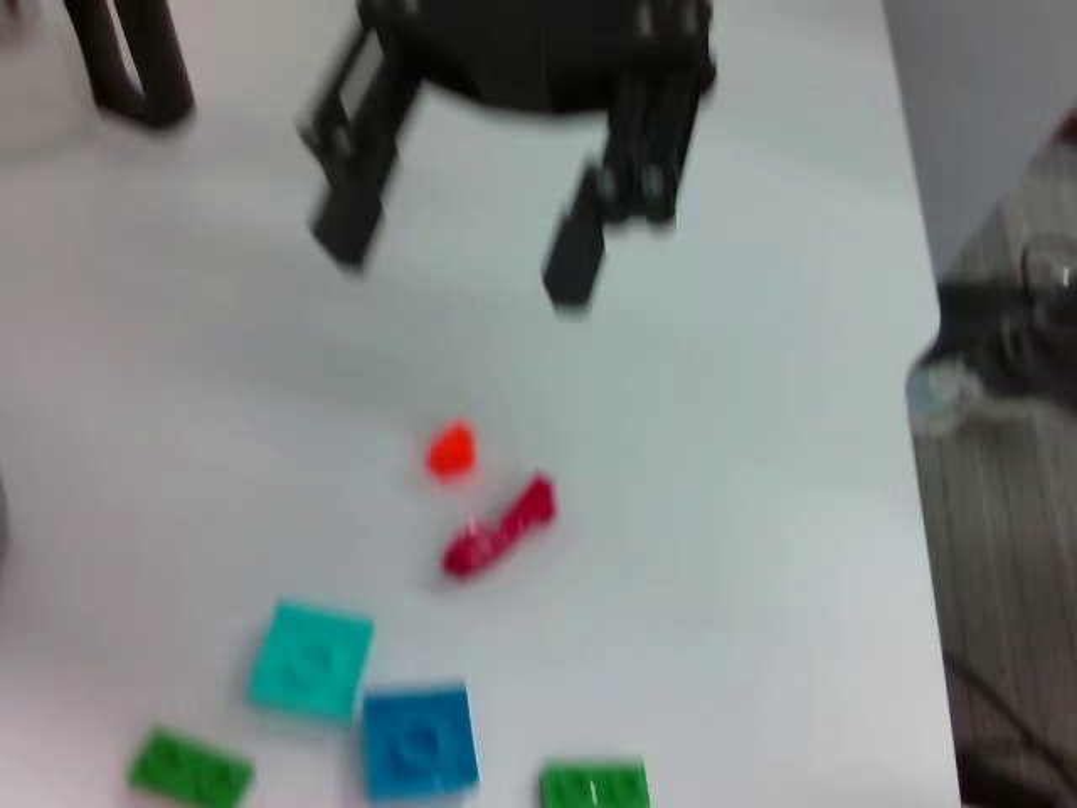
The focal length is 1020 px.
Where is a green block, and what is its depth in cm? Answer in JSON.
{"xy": [174, 766], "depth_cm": 28.3}
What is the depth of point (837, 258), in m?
0.506
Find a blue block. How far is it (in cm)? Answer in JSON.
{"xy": [308, 669], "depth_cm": 30.7}
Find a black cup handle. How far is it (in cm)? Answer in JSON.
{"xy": [162, 101], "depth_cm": 41.6}
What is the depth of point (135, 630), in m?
0.313
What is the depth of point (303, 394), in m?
0.383
